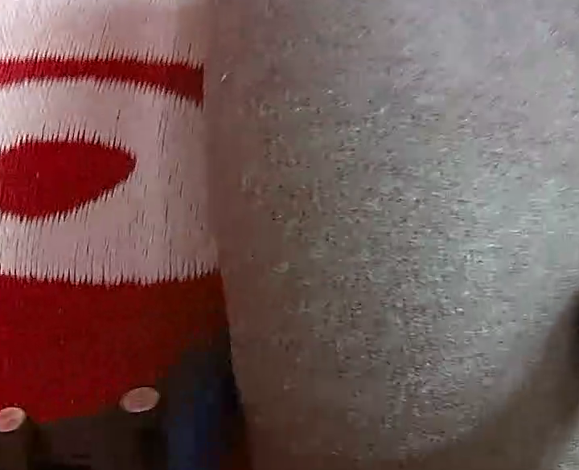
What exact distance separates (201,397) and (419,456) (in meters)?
0.045

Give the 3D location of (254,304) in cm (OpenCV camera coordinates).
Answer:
(-0.8, 1.5, 10.7)

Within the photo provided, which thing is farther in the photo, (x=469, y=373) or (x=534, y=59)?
(x=534, y=59)

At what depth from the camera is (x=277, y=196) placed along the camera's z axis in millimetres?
108

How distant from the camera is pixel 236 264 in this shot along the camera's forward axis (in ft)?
0.363

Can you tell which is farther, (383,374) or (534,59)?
(534,59)

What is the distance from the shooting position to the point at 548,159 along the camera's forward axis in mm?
115

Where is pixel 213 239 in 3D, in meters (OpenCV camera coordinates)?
(-0.020, 0.001, 0.131)

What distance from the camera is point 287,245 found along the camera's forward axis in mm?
106

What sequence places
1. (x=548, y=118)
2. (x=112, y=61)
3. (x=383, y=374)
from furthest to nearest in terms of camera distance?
(x=112, y=61) → (x=548, y=118) → (x=383, y=374)

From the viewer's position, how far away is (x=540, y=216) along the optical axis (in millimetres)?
109

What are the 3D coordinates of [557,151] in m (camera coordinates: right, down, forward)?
(0.070, -0.021, 0.115)

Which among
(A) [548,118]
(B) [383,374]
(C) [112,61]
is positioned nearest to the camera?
(B) [383,374]

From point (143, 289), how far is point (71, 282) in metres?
0.020

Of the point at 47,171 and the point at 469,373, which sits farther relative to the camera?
the point at 47,171

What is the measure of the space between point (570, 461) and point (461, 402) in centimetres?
3.5

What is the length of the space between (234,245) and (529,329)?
6.9 centimetres

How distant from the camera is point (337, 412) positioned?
98 millimetres

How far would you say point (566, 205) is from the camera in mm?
112

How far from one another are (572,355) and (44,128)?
15.3 cm

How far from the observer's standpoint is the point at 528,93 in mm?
119

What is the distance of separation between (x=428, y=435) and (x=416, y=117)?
0.233ft

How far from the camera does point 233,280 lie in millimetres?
111
